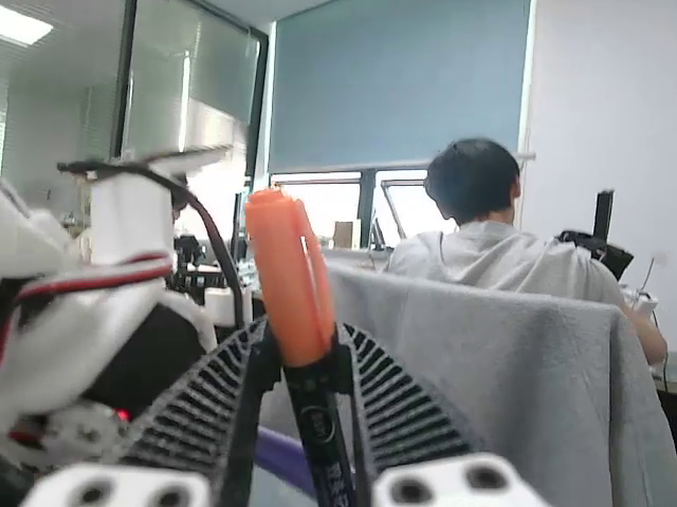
depth reading for the spot at (616, 466)	0.54 m
real distance the spot at (458, 86) to the spot at (522, 107)	0.39 m
nearest to cam (the spot at (526, 367)|the spot at (673, 288))	the spot at (526, 367)
greater camera distance (the spot at (522, 107), the spot at (54, 141))	the spot at (54, 141)
the spot at (381, 238) depth	2.57 m
